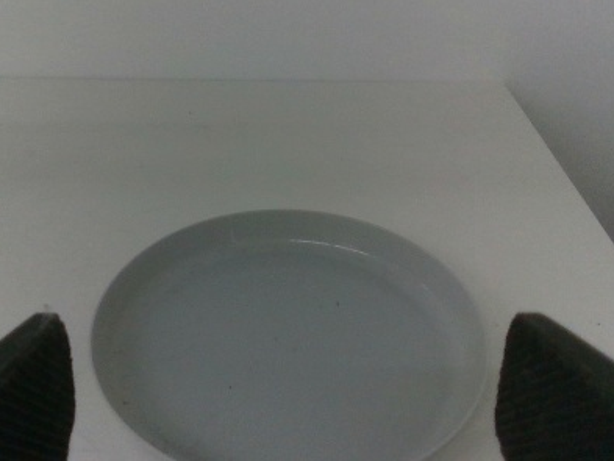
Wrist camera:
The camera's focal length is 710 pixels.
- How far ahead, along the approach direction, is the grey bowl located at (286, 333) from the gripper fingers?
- about 8.1in
